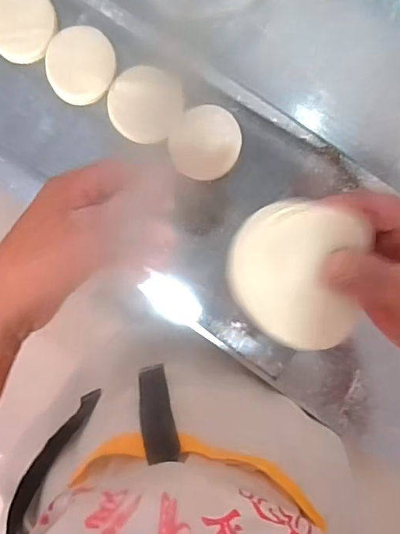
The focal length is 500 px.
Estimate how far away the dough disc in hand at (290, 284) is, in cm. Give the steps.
Endpoints: (298, 198), (298, 350)
Real size ≈ 8.8 cm
Size in pixels = 350 - 198 = 152 px
Distance = focal length · real size / size in pixels = 500 · 8.8 / 152 = 28.9 cm
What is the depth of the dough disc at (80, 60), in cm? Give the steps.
Endpoints: (81, 25), (80, 106)
Real size ≈ 9.7 cm
Size in pixels = √((81 - 80)² + (106 - 25)²) = 81 px
Distance = focal length · real size / size in pixels = 500 · 9.7 / 81 = 59.9 cm
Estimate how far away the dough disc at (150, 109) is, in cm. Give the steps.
Endpoints: (146, 65), (146, 144)
Real size ≈ 9.4 cm
Size in pixels = 144 - 65 = 79 px
Distance = focal length · real size / size in pixels = 500 · 9.4 / 79 = 59.5 cm
